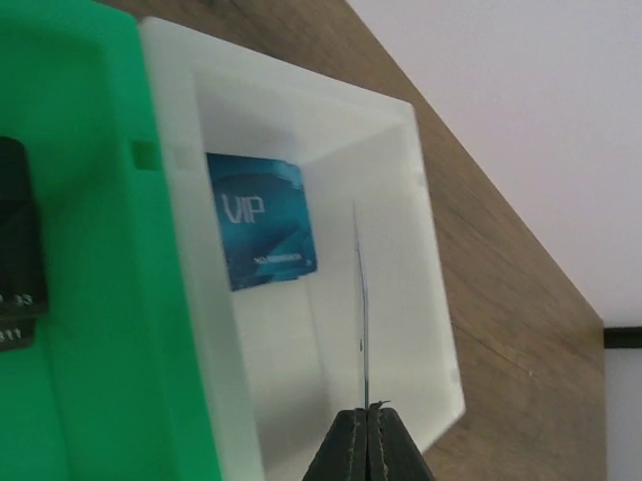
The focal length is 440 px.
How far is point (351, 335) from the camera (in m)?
0.224
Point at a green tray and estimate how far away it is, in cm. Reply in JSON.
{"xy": [146, 373], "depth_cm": 10.2}
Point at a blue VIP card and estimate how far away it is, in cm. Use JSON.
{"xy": [261, 222], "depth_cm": 20.0}
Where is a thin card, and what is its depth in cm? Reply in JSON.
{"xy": [362, 304], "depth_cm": 21.8}
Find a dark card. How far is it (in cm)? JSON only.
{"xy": [17, 242], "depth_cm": 12.8}
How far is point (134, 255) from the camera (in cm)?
9.9
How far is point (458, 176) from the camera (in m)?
0.399
